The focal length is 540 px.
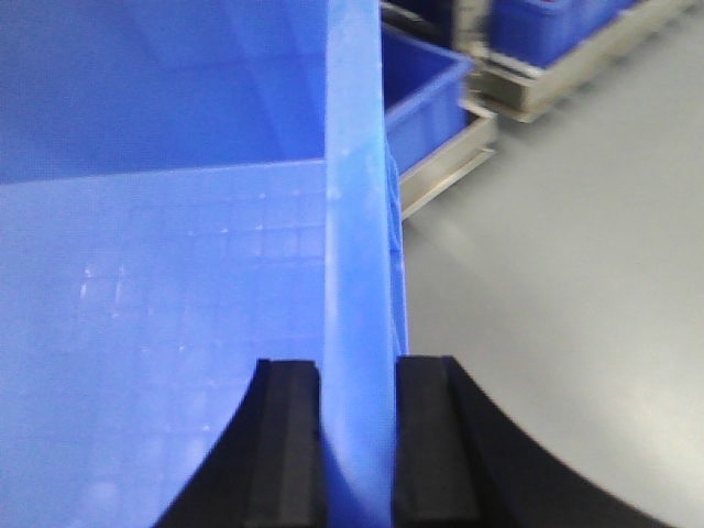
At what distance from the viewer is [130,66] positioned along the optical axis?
28.8cm

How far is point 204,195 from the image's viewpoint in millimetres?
327

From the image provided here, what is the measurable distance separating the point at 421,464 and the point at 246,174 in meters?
0.26

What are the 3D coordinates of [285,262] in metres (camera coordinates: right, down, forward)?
(-0.040, 0.010, 0.325)

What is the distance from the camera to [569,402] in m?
1.08

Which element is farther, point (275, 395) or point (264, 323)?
point (264, 323)

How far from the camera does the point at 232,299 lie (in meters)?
0.31

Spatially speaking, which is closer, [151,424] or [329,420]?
[329,420]

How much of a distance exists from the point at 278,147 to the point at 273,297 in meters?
0.09

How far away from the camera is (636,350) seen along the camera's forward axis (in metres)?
1.08

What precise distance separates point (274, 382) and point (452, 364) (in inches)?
1.41

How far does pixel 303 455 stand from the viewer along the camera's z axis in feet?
0.28

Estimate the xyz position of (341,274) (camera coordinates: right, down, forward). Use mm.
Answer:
(-2, 5, 100)

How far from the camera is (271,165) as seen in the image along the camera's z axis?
319 mm

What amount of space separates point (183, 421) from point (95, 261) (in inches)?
4.18

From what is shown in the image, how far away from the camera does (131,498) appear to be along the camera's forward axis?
0.28 metres

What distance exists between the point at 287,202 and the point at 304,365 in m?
0.22

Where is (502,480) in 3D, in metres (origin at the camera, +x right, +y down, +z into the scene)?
(0.020, 0.031, 0.072)

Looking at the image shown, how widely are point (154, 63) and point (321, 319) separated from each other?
168 millimetres

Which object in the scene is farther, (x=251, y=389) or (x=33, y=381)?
(x=33, y=381)

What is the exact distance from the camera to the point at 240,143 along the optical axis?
303mm
